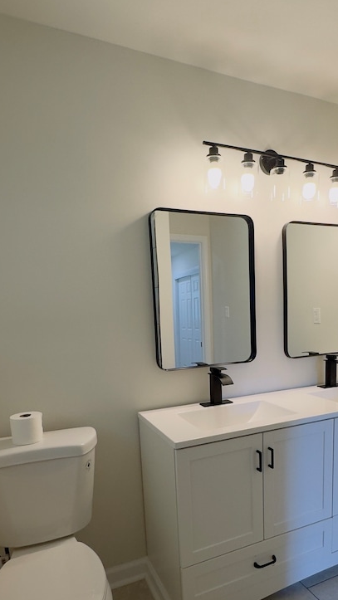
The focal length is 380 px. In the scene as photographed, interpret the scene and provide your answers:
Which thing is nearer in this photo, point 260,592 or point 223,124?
point 260,592

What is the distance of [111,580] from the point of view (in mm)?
1674

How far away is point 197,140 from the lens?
1978 mm

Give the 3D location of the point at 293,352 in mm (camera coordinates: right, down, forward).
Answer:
(710, 304, 2078)

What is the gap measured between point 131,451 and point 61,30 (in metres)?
1.83

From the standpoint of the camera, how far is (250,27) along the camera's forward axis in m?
1.77

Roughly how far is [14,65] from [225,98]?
0.95 metres

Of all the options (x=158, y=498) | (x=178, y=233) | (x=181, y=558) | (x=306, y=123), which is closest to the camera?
(x=181, y=558)

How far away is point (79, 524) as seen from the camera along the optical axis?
1.42 meters

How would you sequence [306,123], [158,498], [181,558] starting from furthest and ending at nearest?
1. [306,123]
2. [158,498]
3. [181,558]

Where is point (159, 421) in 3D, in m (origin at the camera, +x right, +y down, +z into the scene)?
(-0.04, 0.54, 1.59)

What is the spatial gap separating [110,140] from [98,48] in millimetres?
371

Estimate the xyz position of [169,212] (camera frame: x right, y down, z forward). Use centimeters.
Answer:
(1, -39, 186)

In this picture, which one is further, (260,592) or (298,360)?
(298,360)

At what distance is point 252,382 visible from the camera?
78.5 inches

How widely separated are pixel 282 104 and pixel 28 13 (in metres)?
1.23

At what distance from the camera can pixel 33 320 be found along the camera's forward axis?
165 cm

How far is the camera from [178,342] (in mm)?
1831

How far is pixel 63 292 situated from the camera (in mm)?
1701

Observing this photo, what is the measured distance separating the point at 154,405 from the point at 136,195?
986 mm

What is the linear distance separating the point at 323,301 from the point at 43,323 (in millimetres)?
1541

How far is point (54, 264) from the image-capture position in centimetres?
170
